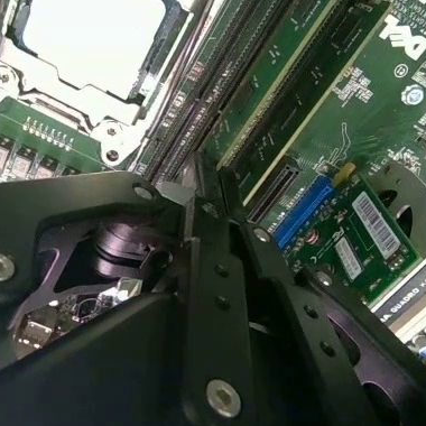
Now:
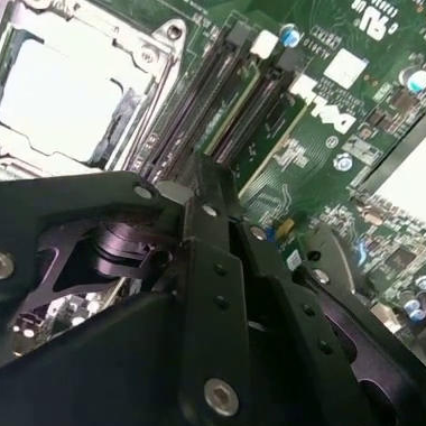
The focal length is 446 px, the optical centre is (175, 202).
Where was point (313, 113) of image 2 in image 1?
[382, 35]
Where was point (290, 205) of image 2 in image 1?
[349, 149]
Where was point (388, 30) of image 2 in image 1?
out of view
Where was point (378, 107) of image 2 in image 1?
out of view
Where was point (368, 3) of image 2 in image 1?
out of view
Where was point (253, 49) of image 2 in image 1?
out of view
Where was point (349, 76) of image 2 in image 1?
out of view
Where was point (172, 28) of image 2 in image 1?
out of view
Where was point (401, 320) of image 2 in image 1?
out of view
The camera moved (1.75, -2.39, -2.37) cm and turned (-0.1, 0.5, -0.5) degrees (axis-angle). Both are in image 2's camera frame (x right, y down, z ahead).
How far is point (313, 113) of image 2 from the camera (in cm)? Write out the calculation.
Match in image 1: (382, 35)
Lens distortion: small
With the camera's turn undone = (382, 35) rotated by (0.1, -0.5, 0.5) degrees = (379, 37)
Shift in y = 37 - 113 = -76 px
Pixels from centre = 37 - 202 = -165 px
Depth = (focal length · move down - pixels from centre · move ahead) / shift = (446 · (-2.39) - (-165) · (-2.37)) / (-76) = (-1065.94 - 391.05) / (-76) = -1456.99 / (-76) = 19.2 cm
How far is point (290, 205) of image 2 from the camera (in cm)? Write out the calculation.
Match in image 1: (349, 149)
Lens distortion: small
With the camera's turn undone = (349, 149) rotated by (0.1, -0.5, 0.5) degrees = (345, 150)
Shift in x = 345 - 290 = 55 px
Pixels from centre = 345 - 175 = 170 px
Depth = (focal length · move right - pixels from centre · move ahead) / shift = (446 · 1.75 - 170 · (-2.37)) / 55 = (780.5 - (-402.9)) / 55 = 1183.4 / 55 = 21.5 cm
